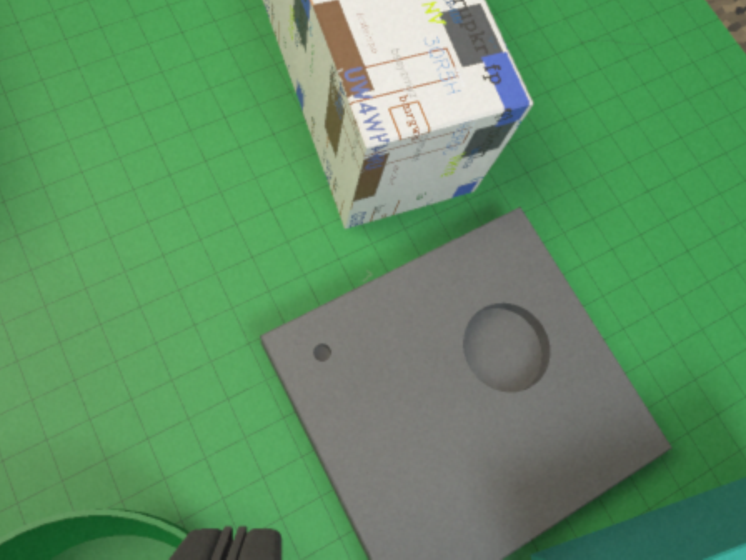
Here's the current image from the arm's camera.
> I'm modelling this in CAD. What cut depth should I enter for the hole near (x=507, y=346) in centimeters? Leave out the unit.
0.7
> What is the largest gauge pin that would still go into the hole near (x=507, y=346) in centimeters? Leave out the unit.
2.8
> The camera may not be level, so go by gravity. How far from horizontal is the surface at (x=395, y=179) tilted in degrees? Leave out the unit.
90
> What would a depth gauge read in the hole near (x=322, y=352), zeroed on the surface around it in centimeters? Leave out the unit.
0.4
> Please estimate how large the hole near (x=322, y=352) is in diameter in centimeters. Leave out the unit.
0.5
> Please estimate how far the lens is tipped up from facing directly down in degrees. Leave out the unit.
18
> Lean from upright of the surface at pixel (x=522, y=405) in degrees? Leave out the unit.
90
